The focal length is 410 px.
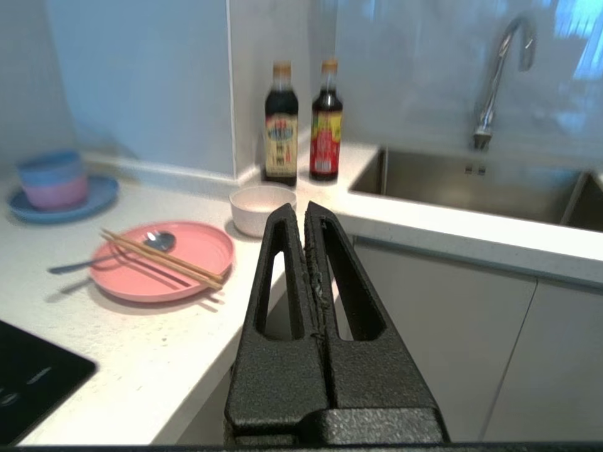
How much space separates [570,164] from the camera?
3.570 ft

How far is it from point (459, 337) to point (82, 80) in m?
0.910

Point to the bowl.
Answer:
(258, 206)

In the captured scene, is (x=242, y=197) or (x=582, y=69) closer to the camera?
(x=242, y=197)

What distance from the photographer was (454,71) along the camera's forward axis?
116.8 cm

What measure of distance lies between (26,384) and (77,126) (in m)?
0.647

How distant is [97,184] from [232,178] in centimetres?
28.3

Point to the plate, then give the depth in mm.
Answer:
(180, 242), 633 mm

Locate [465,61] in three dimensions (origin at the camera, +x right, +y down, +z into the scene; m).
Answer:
(0.435, -0.444, 1.149)

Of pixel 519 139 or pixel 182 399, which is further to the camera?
pixel 519 139

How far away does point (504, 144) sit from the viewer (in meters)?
1.208

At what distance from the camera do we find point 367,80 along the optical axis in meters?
1.264

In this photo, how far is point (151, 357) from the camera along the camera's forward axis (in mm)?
430

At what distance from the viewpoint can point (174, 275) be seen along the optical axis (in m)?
0.552

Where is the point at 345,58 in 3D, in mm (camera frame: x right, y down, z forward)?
(126, -502, 1254)

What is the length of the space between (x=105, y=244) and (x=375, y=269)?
0.498 meters

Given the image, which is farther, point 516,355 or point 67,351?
point 516,355

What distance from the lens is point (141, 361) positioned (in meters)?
0.426

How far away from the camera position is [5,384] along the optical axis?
37.7 centimetres
